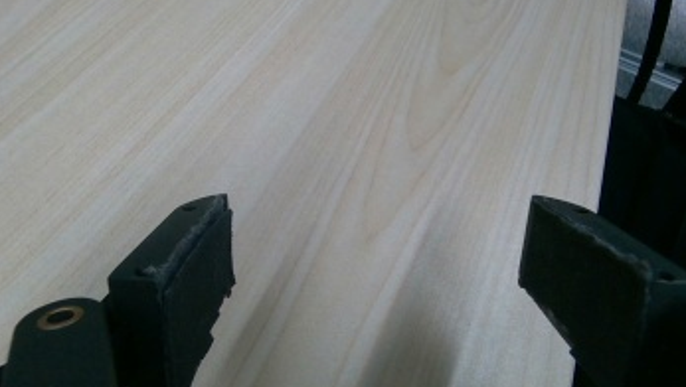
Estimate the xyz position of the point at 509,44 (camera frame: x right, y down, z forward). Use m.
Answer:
(0.073, -0.066, 0.190)

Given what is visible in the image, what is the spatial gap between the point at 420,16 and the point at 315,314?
140mm

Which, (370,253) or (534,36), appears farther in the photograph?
(534,36)

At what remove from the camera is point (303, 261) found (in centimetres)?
12.8

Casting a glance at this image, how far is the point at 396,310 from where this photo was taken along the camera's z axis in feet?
0.407

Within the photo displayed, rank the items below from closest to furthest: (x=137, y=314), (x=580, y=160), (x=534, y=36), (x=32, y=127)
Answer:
(x=137, y=314)
(x=32, y=127)
(x=580, y=160)
(x=534, y=36)

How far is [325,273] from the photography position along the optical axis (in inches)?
5.00

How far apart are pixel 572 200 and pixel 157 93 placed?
15.2cm

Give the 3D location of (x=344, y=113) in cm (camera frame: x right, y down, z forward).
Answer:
(0.1, -2.9, 15.8)

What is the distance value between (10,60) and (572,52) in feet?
0.743

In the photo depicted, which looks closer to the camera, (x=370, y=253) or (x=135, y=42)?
(x=370, y=253)

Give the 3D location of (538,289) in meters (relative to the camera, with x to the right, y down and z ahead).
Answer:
(0.043, 0.021, 0.094)

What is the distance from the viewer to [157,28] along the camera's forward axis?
0.169 metres

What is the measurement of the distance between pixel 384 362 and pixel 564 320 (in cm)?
5.0

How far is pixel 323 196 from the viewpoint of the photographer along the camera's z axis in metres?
0.140

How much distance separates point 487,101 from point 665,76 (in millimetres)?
1229

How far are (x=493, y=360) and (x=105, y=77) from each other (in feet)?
0.522

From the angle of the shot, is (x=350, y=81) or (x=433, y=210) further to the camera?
(x=350, y=81)

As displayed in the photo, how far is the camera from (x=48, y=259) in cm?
11.9

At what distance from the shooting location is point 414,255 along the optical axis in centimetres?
13.3

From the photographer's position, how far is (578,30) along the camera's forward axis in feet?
0.660

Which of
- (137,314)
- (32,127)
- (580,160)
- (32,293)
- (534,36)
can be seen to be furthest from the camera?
(534,36)

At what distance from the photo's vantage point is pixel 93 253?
122 millimetres
